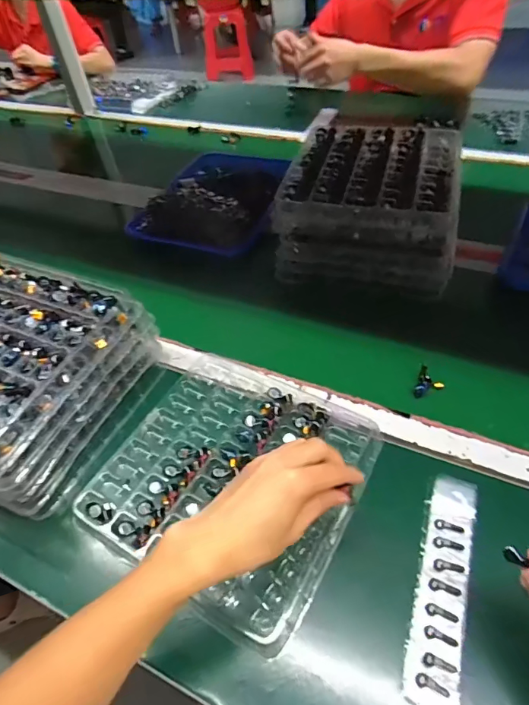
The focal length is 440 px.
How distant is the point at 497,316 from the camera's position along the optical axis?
2.247ft

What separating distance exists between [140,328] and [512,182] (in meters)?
0.93

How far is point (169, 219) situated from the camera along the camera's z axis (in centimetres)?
79.2

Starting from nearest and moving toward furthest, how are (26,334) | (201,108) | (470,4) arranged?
(26,334) → (470,4) → (201,108)

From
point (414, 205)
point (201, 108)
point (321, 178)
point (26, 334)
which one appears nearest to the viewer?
point (26, 334)

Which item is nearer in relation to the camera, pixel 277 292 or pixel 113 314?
pixel 113 314

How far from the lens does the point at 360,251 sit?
66.0cm

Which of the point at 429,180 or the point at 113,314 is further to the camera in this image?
the point at 429,180

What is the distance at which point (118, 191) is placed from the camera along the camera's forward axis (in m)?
1.15

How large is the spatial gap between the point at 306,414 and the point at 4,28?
1992 millimetres

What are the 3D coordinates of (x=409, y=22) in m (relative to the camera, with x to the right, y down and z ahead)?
(0.368, -0.840, 1.125)

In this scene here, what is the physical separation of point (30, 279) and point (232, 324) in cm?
30.5

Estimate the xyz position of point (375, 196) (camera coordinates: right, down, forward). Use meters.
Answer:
(0.155, -0.217, 0.616)

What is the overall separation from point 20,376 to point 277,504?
1.041 feet

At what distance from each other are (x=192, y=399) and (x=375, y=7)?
3.976ft

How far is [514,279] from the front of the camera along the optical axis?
67.5 centimetres

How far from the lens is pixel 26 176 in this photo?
1.06 meters

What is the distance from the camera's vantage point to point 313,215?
0.64 meters

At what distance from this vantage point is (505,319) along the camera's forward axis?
2.262 feet

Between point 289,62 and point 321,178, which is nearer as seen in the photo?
point 321,178

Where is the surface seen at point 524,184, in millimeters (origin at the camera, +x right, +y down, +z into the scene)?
(580, -376, 989)

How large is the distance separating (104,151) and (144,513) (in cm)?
132.3

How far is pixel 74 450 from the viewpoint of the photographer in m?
0.51
